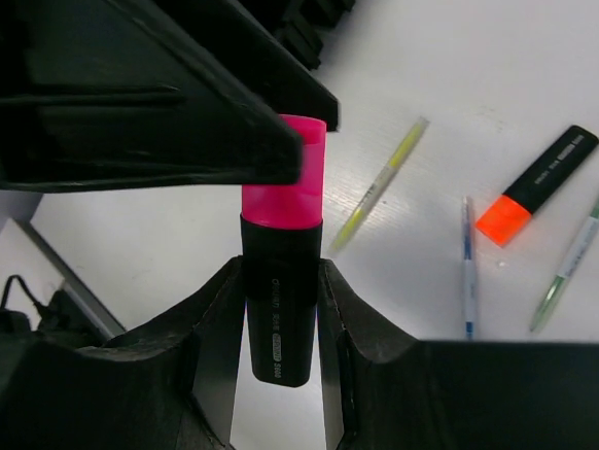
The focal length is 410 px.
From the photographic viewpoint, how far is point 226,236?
1.466 ft

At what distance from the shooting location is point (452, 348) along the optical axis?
1.34 inches

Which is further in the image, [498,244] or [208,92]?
[498,244]

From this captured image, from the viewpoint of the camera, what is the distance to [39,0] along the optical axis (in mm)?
98

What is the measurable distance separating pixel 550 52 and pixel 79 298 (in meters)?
0.589

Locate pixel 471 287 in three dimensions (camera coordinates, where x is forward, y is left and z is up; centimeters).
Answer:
(32.0, -13.6, -5.0)

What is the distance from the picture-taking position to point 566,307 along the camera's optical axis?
29.2cm

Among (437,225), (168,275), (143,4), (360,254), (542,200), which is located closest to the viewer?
(143,4)

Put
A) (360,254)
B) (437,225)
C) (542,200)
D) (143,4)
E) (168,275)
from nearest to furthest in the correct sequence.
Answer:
(143,4) → (542,200) → (437,225) → (360,254) → (168,275)

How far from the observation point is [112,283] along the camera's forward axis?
1.707ft

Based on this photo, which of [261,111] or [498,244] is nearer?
[261,111]

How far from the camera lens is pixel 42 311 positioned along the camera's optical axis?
548mm

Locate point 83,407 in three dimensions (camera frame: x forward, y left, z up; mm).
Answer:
(40, 22, -18)

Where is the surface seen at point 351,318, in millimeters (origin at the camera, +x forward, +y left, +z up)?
(90, -11, -21)

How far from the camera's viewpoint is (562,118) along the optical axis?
0.314 meters

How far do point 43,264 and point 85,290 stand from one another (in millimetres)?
100

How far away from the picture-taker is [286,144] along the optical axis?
104mm

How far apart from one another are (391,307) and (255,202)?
256 mm

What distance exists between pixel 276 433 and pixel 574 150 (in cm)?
34.7

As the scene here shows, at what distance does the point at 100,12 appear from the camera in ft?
0.317

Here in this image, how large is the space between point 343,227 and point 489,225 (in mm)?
127

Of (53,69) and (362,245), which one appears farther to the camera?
(362,245)

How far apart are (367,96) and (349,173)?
8.0cm
